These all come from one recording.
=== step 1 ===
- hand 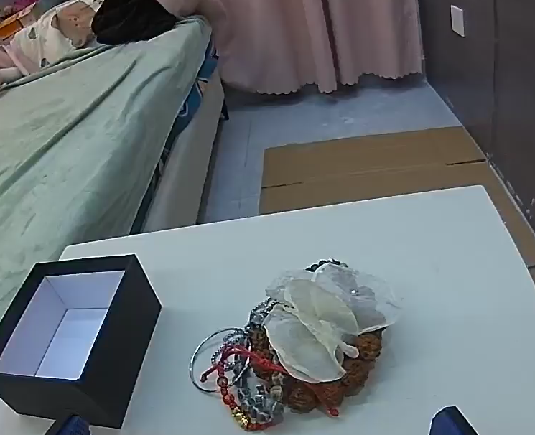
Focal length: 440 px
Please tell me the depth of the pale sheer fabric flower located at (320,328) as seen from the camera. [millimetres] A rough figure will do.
251mm
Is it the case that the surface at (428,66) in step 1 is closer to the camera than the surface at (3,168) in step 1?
No
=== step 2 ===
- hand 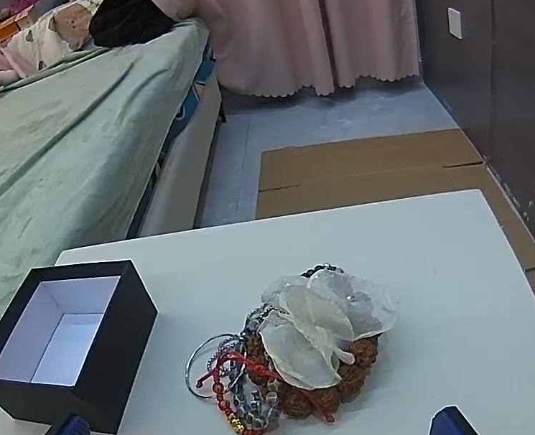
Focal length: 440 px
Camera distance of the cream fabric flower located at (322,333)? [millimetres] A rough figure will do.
251mm
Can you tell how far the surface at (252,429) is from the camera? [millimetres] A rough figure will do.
247mm
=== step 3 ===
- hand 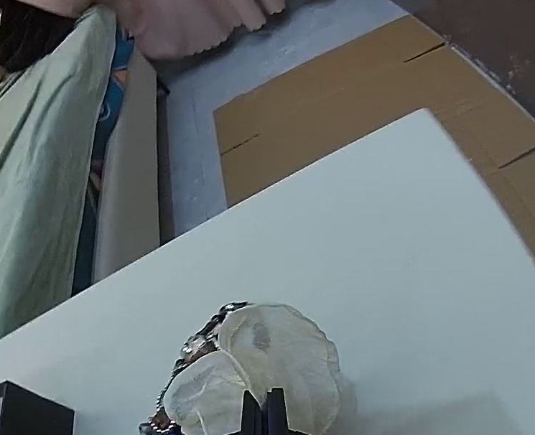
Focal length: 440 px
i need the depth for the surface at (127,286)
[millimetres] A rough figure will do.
317mm
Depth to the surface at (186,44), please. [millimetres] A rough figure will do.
1559mm
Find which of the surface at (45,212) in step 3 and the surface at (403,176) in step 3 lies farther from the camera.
The surface at (45,212) in step 3
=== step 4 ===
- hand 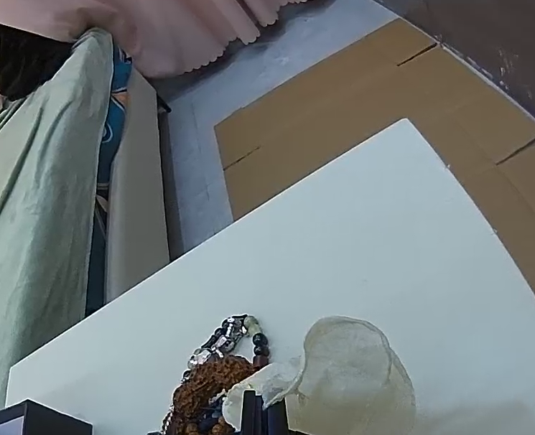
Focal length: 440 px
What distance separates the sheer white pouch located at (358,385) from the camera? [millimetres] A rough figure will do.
130mm
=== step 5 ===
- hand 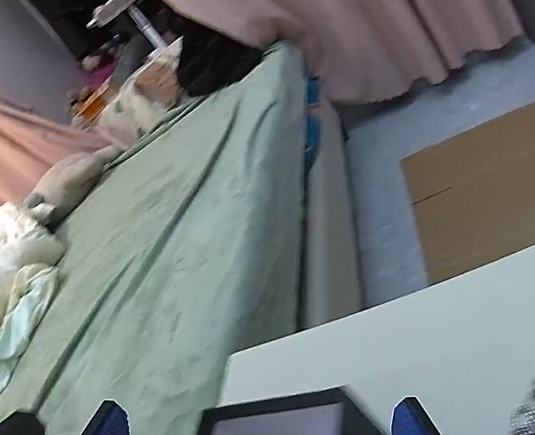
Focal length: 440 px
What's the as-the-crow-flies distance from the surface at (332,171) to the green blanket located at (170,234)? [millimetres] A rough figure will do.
529mm
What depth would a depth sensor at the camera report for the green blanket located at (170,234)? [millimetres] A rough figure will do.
725mm
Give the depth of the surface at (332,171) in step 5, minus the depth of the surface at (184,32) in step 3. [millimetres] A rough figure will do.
-397mm
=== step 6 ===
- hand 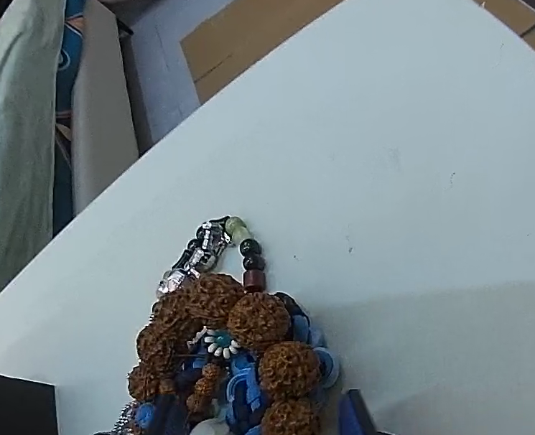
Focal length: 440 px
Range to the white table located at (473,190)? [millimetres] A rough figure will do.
141mm
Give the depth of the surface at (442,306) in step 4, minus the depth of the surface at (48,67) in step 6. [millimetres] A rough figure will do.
-581mm
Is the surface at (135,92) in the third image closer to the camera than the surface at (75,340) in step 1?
No
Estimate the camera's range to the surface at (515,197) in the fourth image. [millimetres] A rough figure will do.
697mm
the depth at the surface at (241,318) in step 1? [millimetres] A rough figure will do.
330mm
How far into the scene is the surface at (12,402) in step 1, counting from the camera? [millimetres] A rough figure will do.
274mm
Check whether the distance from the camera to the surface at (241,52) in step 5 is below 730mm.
No
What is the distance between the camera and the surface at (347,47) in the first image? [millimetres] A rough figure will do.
1594mm
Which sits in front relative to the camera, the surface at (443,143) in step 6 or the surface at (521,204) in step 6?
The surface at (521,204) in step 6
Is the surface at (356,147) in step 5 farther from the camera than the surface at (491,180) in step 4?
Yes
